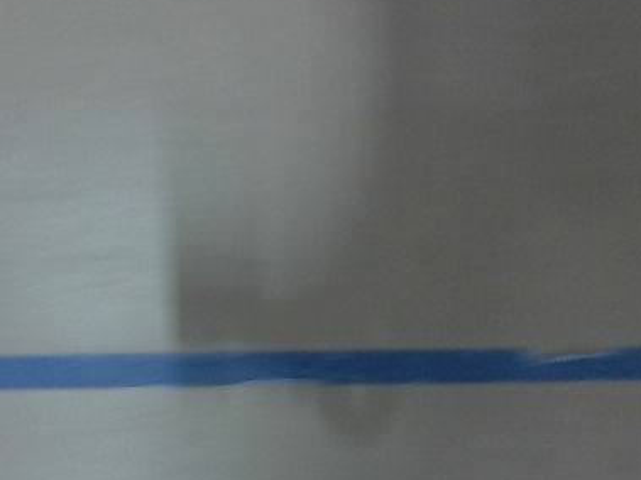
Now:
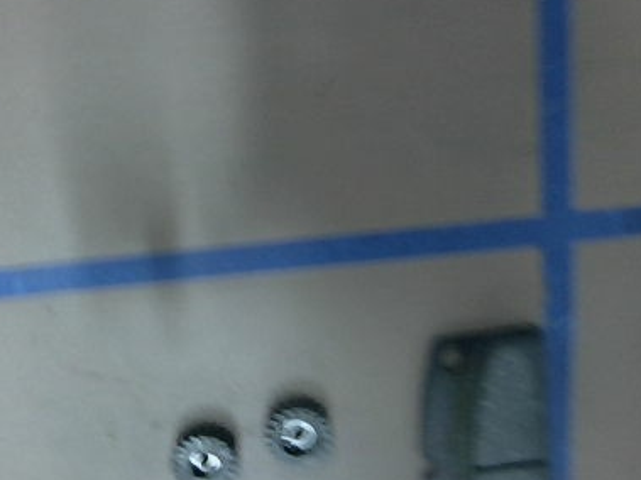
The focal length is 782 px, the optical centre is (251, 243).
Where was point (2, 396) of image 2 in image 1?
out of view
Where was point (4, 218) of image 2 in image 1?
out of view
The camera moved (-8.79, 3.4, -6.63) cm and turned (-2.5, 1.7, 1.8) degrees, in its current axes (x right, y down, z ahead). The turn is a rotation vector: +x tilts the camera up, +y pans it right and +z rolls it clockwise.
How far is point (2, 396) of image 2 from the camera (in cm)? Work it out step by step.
In image 1: out of view, so can't triangulate
Depth ≈ 27.8 cm
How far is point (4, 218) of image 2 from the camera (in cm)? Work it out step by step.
In image 1: out of view, so can't triangulate
Depth ≈ 26.9 cm
